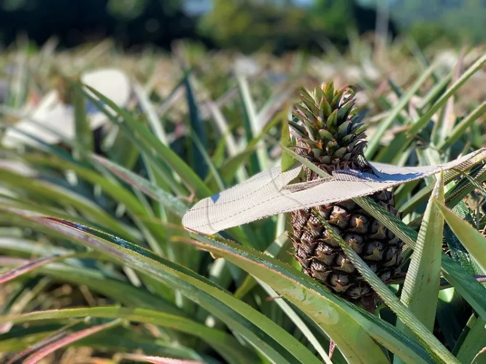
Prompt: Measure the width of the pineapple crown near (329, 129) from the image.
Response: 8.4 cm

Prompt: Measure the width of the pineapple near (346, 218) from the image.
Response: 11.7 cm

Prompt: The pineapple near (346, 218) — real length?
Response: 25.1 cm

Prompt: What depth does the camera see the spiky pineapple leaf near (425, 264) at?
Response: 78.4 cm

